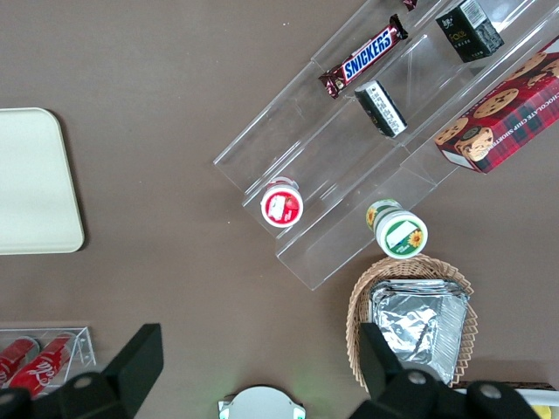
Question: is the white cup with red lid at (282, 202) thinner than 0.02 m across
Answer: no

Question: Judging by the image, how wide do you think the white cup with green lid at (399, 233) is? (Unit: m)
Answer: 0.047

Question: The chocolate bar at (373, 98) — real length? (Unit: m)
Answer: 0.072

